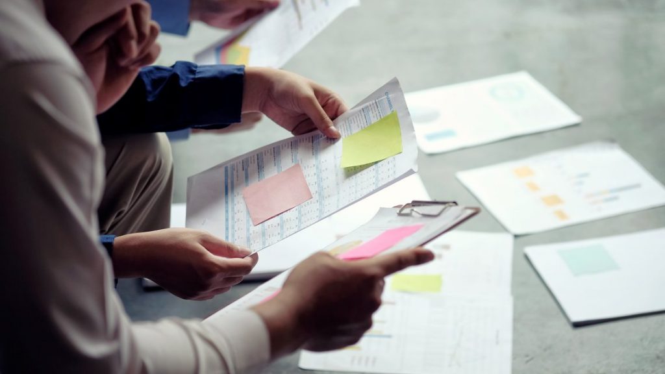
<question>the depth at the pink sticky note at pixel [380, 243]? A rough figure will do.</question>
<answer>4 feet</answer>
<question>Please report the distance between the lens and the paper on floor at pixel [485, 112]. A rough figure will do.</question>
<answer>6 feet</answer>
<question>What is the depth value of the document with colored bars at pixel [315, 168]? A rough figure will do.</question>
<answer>4 feet</answer>
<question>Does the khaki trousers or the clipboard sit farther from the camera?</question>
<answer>the khaki trousers</answer>
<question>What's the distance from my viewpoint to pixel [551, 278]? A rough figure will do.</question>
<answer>5 feet</answer>
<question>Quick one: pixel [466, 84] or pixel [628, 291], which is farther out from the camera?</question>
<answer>pixel [466, 84]</answer>
